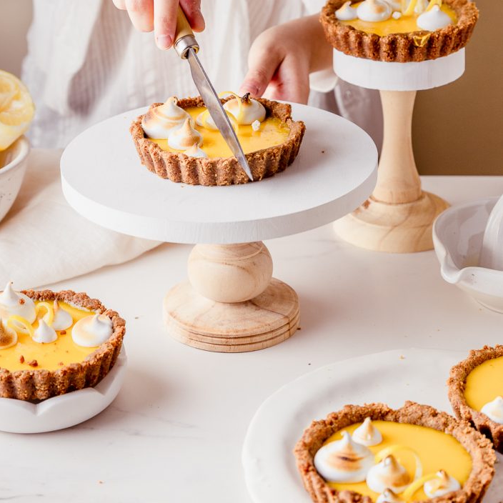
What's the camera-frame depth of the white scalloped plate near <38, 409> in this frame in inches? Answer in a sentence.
Looking through the camera, the white scalloped plate near <38, 409> is about 36.1 inches away.
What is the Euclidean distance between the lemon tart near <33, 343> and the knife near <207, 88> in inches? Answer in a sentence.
Measured in 3D, the distance from the lemon tart near <33, 343> to the knife near <207, 88> is 9.0 inches.
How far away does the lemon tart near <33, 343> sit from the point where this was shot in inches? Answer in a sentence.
The camera sees the lemon tart near <33, 343> at a depth of 37.1 inches.
